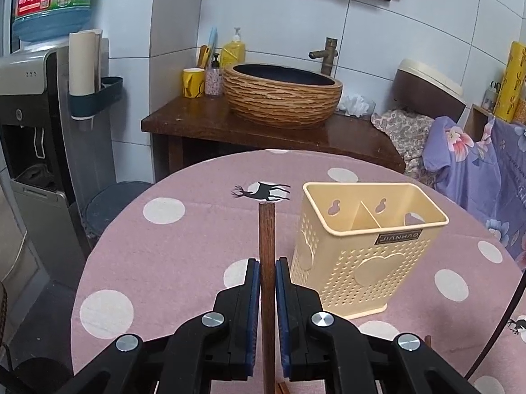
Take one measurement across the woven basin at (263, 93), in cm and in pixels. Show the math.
Real size ≈ 33.9 cm
Opposite edges: (223, 87), (336, 106)
Apparent size = sqrt((336 - 223)^2 + (106 - 87)^2) = 115 px
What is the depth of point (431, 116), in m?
0.85
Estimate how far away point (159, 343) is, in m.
0.07
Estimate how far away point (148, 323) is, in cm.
26.6
